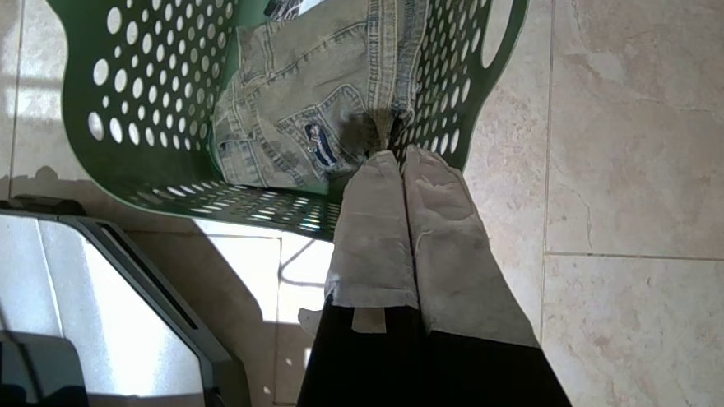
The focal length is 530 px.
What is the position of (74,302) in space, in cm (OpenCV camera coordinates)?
(-22.1, 7.6, 40.0)

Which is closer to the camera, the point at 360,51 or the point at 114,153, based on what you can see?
the point at 114,153

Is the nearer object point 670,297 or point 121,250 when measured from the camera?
point 121,250

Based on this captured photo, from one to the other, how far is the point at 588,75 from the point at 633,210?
0.18 metres

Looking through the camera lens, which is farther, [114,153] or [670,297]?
[670,297]

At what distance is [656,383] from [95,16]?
2.455 feet

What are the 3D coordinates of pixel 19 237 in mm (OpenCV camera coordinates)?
(-261, 25, 394)

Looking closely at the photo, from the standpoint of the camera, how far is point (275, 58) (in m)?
0.57

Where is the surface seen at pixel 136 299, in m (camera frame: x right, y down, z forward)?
(-0.176, 0.074, 0.406)

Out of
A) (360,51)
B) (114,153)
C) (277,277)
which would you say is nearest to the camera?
(114,153)

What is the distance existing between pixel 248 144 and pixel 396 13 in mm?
225

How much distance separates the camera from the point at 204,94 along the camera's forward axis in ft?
1.92

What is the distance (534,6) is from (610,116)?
17.3 centimetres

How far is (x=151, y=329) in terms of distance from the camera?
409 mm

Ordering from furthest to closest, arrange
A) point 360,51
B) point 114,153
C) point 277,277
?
point 277,277 → point 360,51 → point 114,153

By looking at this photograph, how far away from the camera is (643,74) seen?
67.9cm

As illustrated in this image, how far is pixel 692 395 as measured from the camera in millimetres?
691

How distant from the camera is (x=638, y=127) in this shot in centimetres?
68.0

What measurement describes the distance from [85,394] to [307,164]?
11.98 inches

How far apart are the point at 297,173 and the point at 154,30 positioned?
0.22 metres

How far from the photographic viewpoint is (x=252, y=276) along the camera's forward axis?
0.65 metres

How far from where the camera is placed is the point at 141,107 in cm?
44.4

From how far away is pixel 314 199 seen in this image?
0.61 m
